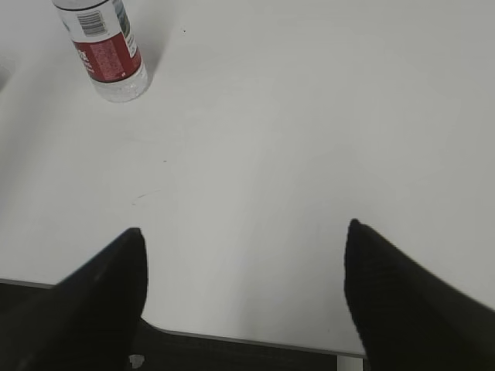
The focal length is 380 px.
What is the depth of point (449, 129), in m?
0.418
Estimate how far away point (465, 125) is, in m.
0.420
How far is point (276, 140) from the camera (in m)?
0.415
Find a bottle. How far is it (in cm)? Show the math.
Pixel: (105, 49)
Endpoints: (80, 56), (131, 31)
Span in the image = √((131 − 80)² + (56 − 31)²) = 57 px
Actual span ≈ 5.9 cm
Distance = focal length × actual span / span in the image = 380 × 5.9 / 57 = 39.3 cm
